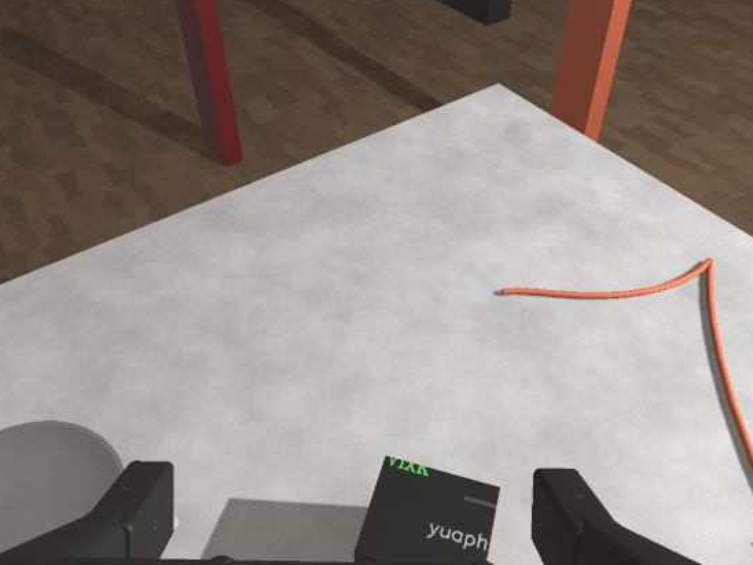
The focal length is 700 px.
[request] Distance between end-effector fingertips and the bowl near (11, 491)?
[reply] 42.6 cm
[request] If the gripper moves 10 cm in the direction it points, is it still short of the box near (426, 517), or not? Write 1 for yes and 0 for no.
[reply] 1
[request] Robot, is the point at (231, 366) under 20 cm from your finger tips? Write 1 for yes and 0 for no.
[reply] 0
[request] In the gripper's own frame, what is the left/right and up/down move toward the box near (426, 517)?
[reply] 4.0 cm right / 12.4 cm down
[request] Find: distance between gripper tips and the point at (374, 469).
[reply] 36.2 cm
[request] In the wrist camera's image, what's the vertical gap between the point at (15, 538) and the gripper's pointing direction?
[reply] 16.8 cm down
